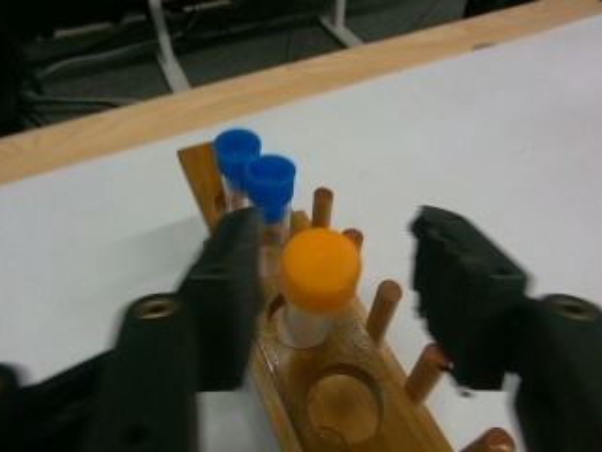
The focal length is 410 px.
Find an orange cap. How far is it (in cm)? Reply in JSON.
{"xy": [322, 266], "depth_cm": 10.6}
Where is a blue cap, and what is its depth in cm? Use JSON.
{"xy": [237, 145], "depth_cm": 14.7}
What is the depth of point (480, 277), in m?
0.07
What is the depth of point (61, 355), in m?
0.22
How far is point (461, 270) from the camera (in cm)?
7.7
